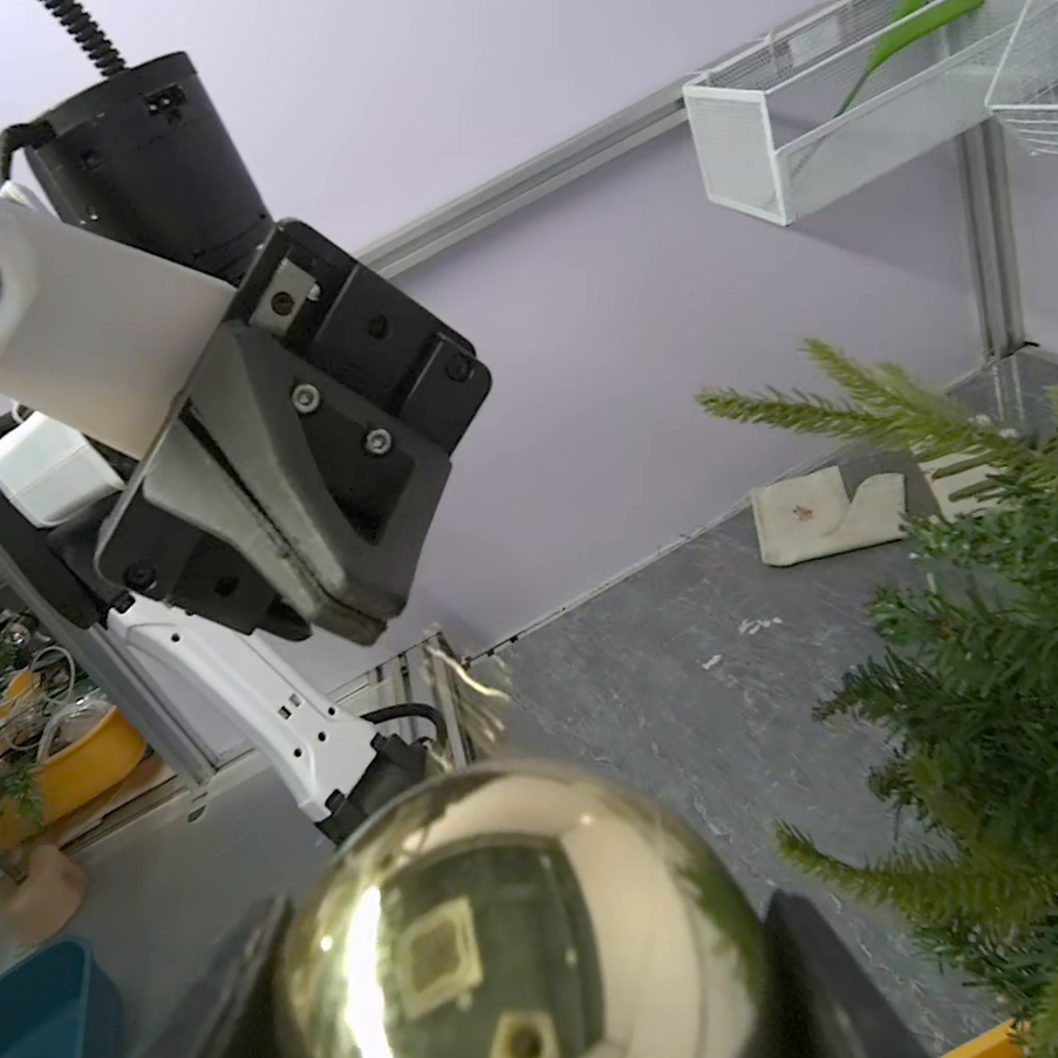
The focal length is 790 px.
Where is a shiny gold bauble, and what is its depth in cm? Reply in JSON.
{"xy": [531, 1032], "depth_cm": 6.6}
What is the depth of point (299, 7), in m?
0.64
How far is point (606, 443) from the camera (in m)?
0.84
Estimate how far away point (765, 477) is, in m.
0.89
